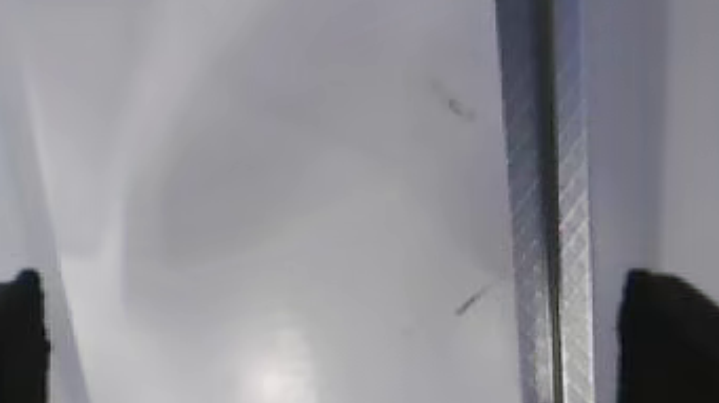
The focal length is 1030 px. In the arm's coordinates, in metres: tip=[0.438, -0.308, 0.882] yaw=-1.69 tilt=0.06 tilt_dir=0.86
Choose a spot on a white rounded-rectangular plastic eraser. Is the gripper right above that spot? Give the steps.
White rounded-rectangular plastic eraser: pixel (300, 273)
Spot straight below the gripper: (330, 263)
Error right in the picture ≈ -0.004 m
Error up in the picture ≈ -0.001 m
Picture right, in the arm's axes = (cos(yaw), sin(yaw)) = (cos(-1.69), sin(-1.69)) = (-0.119, -0.993)
Picture up, in the arm's axes = (-sin(yaw), cos(yaw)) = (0.993, -0.119)
Move = error right × picture right + error up × picture up = -0.004 × (-0.119, -0.993) + (-0.001) × (0.993, -0.119) = (-0.001, 0.004) m
New position = tip + move = (0.438, -0.308) + (-0.001, 0.004) = (0.437, -0.304) m
Distance to move = √((-0.001)² + 0.004²) = 0.004 m
Lined up (within 0.02 m)? 0.004 < 0.02, so yes
